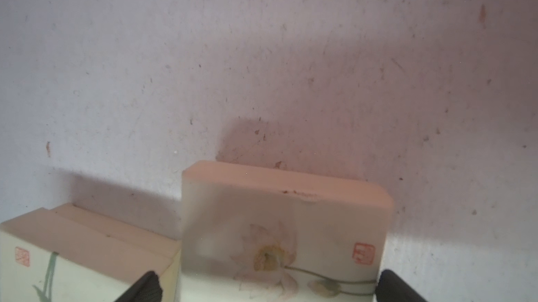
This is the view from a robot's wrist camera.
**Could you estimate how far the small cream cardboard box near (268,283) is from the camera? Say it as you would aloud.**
Four inches.

